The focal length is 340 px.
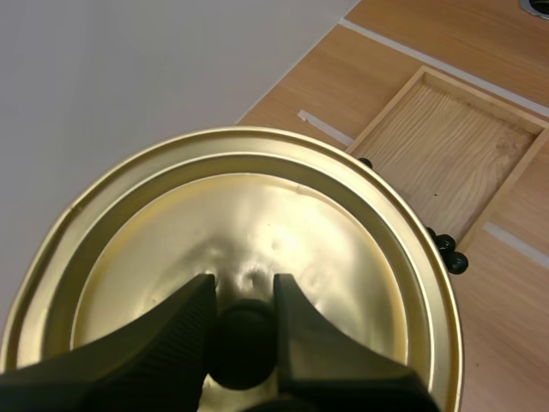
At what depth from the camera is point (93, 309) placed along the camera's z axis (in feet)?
0.455

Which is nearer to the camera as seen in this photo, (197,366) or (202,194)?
(197,366)

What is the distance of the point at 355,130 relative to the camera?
423mm

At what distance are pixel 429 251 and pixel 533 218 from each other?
292 mm

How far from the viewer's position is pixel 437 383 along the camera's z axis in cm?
12.6

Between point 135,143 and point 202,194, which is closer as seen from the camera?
point 202,194

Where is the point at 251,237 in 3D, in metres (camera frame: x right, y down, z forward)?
(-0.012, 0.016, 0.145)

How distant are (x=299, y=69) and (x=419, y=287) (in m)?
0.408

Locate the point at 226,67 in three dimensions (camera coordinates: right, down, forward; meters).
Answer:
(-0.060, -0.154, 0.383)

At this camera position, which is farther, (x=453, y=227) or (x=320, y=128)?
(x=320, y=128)

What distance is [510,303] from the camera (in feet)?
1.044

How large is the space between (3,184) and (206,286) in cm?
25.5

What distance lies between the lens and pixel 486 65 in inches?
16.86

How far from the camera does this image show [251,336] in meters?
0.111

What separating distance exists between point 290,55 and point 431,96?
192 mm

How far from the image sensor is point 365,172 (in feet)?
0.471

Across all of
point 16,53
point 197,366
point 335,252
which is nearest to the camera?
point 197,366

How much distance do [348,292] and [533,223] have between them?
30.8 cm

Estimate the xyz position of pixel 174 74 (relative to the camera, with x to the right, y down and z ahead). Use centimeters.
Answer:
(-10.4, -12.7, 33.3)

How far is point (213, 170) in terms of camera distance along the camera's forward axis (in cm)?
14.8

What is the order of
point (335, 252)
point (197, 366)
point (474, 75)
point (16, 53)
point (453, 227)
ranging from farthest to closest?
point (474, 75) > point (453, 227) > point (16, 53) > point (335, 252) > point (197, 366)

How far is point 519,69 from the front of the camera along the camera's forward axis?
41.9 cm

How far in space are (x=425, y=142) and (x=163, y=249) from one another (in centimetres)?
34.3
